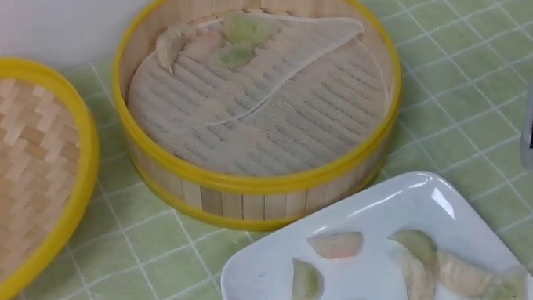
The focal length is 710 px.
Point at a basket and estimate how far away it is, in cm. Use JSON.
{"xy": [237, 201], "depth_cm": 58.6}
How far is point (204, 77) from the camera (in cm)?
67.3
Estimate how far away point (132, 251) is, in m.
0.607
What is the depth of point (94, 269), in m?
0.595
